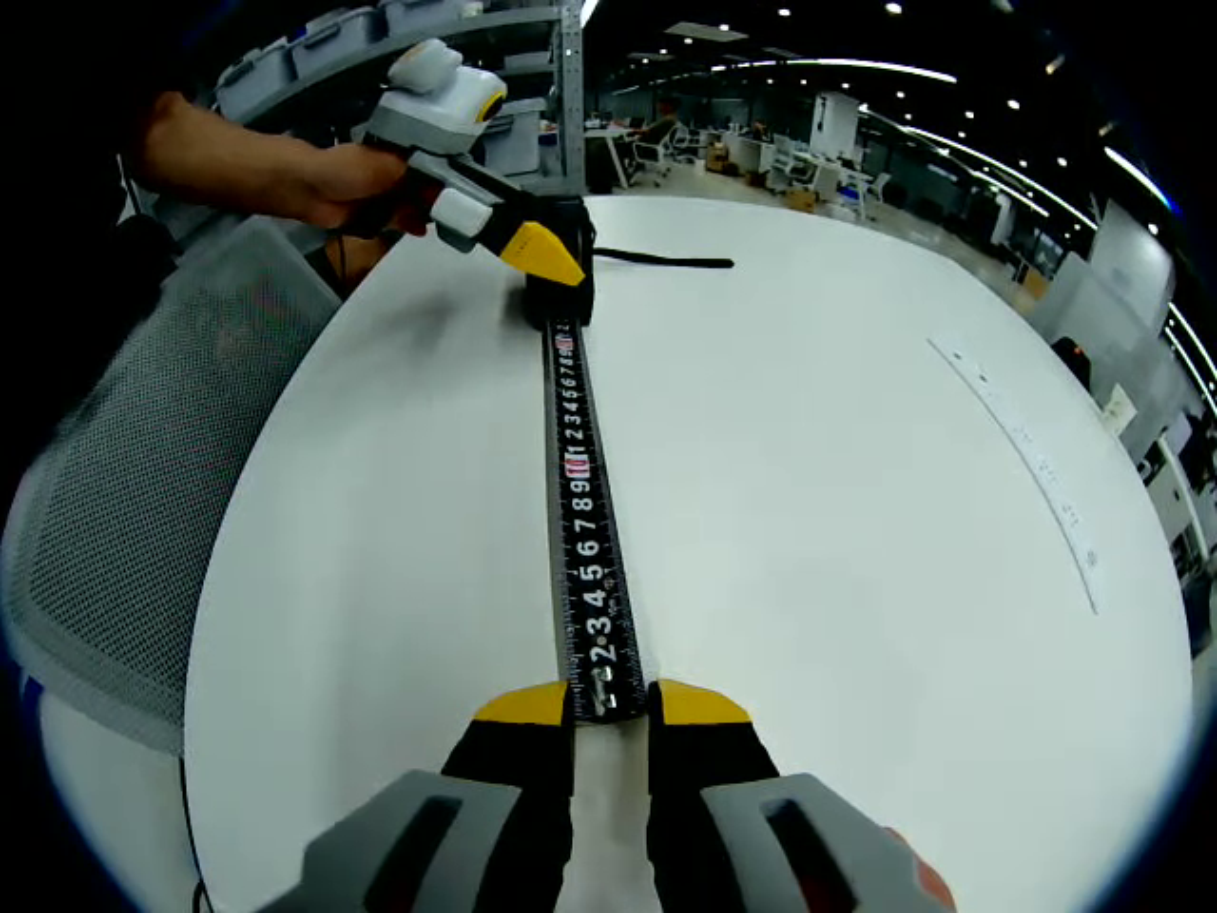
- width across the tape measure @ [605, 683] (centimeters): 2.3
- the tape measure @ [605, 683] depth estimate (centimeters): 11.2
